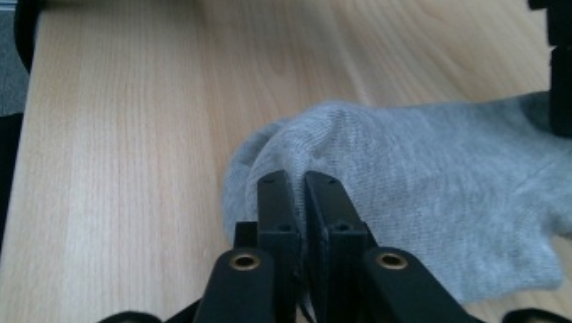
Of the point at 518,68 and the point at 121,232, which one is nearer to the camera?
the point at 121,232

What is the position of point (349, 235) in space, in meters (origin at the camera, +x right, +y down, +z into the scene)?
(0.012, 0.015, 0.073)

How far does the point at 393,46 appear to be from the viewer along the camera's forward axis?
24.3cm

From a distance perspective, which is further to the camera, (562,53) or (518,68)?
(518,68)

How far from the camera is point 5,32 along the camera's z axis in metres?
1.051

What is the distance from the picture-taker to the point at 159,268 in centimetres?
13.8

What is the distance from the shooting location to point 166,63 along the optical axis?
19.6 cm

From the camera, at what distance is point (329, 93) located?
208 millimetres

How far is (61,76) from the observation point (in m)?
0.177

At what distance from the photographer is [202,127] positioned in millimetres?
178

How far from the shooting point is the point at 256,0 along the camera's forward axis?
0.790 ft

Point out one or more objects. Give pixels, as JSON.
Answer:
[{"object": "sock", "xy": [381, 193]}]

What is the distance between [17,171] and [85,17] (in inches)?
4.00

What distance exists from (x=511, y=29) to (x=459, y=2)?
0.043 metres

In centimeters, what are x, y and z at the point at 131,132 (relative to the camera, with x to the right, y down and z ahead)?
(-7.2, -1.3, 16.8)

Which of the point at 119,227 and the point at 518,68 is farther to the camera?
the point at 518,68

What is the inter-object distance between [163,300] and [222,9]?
0.576 ft
